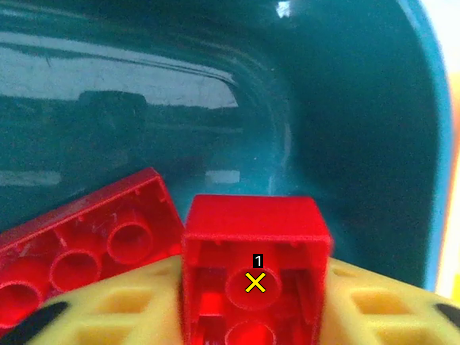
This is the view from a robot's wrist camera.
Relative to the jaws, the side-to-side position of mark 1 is 1 millimetre to the right.
